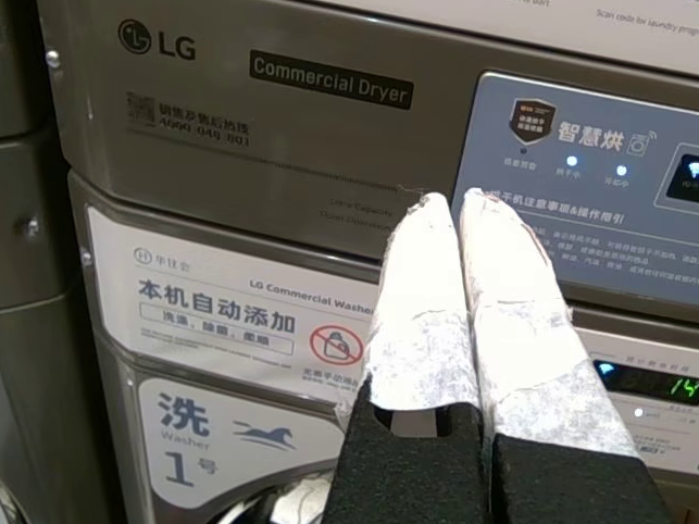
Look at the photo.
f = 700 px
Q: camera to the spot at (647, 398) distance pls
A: Somewhere near 40.0 cm.
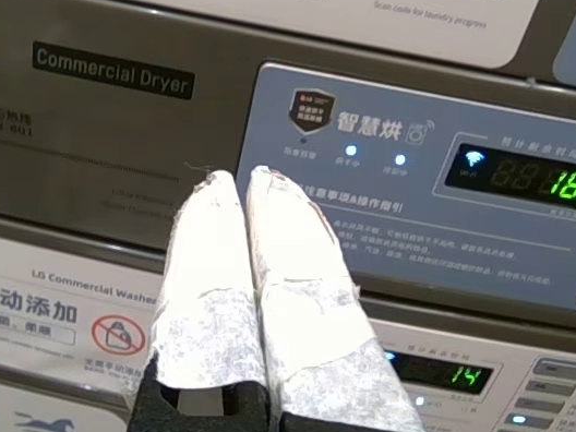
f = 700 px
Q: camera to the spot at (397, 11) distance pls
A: Somewhere near 30.1 cm.
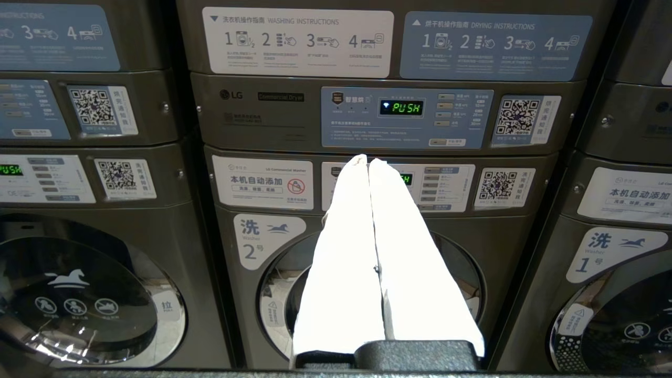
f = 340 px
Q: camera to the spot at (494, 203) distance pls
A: Somewhere near 66.8 cm.
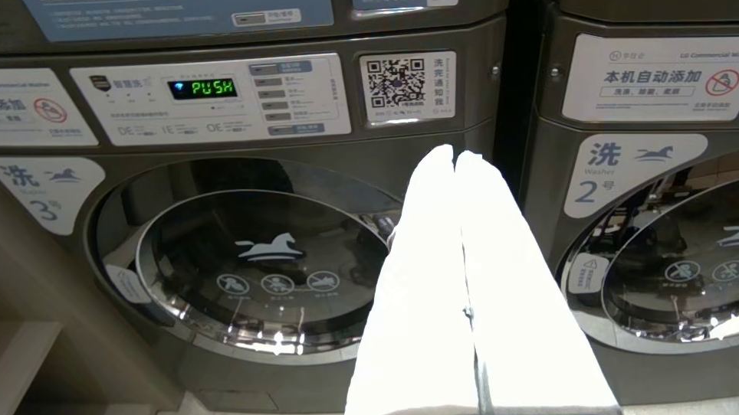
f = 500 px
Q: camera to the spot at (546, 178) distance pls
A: Somewhere near 63.5 cm.
